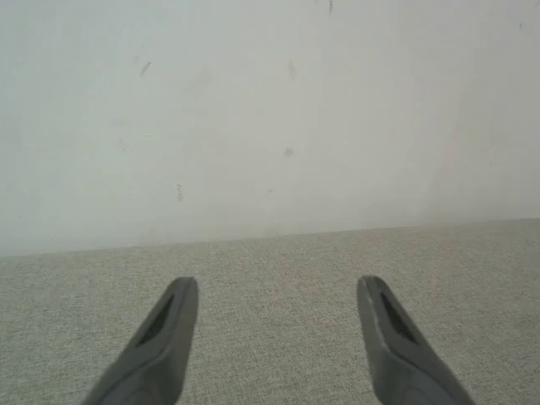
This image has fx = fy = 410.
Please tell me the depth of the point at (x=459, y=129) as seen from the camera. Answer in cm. about 53.5cm
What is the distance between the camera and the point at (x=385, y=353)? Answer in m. about 0.079m
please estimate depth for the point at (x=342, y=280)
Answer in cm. about 29.8cm
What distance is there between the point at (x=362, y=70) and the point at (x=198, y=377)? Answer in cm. about 37.3cm
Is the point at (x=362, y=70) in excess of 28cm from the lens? yes
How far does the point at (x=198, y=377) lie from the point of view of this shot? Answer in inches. about 8.0in
